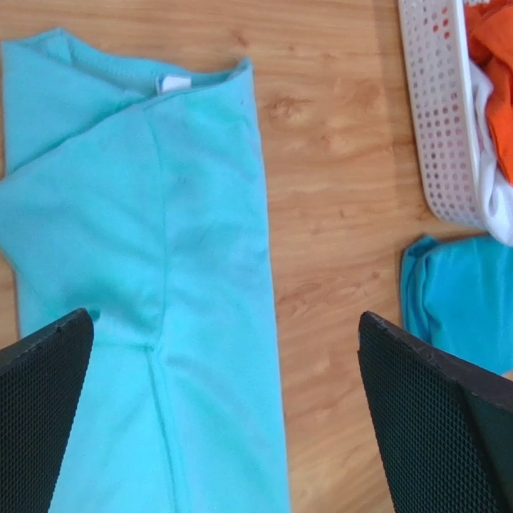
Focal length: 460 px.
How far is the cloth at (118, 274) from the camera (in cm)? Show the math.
Physical size ≈ 21.4 cm
Edges: (17, 282), (270, 263)
Size in the image = √((270 - 17)² + (282 - 263)²) = 254 px
Distance = focal length · physical size / size in the image = 460 · 21.4 / 254 = 38.8 cm
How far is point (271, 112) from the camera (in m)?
0.422
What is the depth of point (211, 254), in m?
0.398
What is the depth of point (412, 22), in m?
0.482
